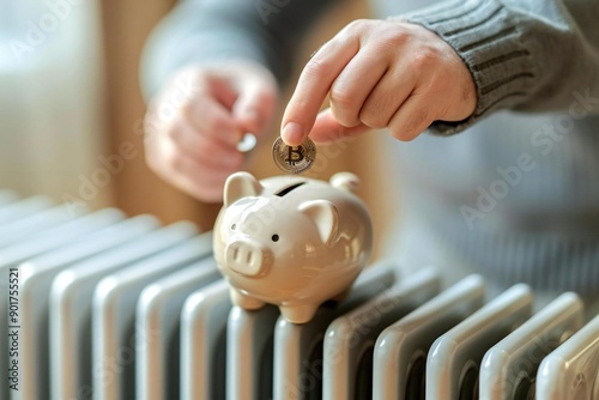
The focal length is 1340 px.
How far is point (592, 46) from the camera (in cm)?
95.5
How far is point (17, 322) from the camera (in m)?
1.036
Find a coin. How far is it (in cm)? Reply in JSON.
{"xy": [294, 156], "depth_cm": 87.0}
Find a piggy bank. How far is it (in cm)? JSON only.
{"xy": [291, 241], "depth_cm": 87.1}
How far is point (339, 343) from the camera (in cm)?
88.8
